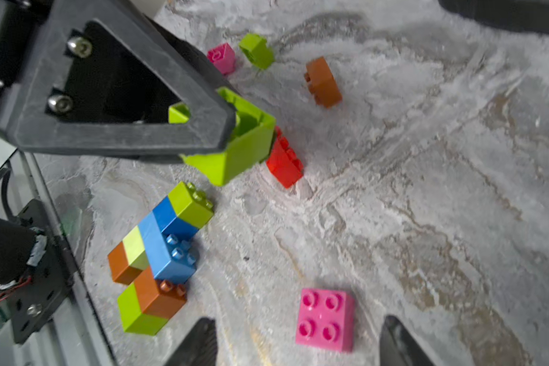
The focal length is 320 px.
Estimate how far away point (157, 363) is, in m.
0.260
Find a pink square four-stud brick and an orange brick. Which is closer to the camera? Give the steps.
Pink square four-stud brick: pixel (325, 320), depth ≈ 20.1 cm
Orange brick: pixel (322, 83), depth ≈ 29.0 cm
Comparison: 20.1 < 29.0
Answer: pink square four-stud brick
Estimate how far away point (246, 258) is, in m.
0.272
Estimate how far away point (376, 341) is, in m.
0.201
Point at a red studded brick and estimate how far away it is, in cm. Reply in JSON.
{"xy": [283, 162], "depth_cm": 26.6}
